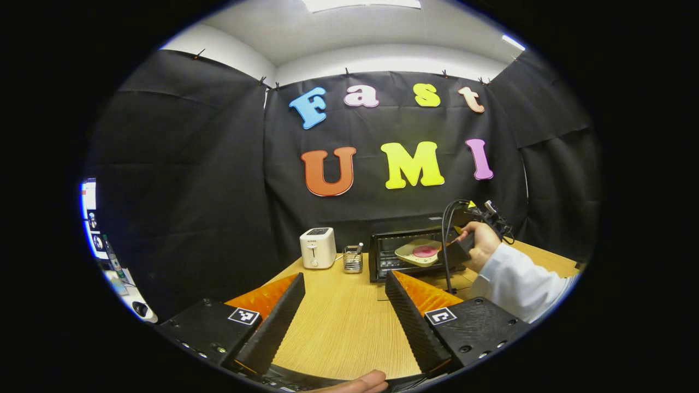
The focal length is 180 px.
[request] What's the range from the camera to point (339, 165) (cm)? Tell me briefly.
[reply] The depth of point (339, 165) is 92.7 centimetres.
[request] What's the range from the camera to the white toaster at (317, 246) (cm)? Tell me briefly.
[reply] The depth of the white toaster at (317, 246) is 62.7 centimetres.
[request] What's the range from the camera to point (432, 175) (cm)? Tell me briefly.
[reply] The depth of point (432, 175) is 84.2 centimetres.
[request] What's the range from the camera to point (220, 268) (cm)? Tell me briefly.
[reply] The depth of point (220, 268) is 63.6 centimetres.
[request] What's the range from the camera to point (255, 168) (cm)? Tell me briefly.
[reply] The depth of point (255, 168) is 92.9 centimetres.
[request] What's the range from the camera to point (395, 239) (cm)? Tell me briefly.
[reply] The depth of point (395, 239) is 49.9 centimetres.
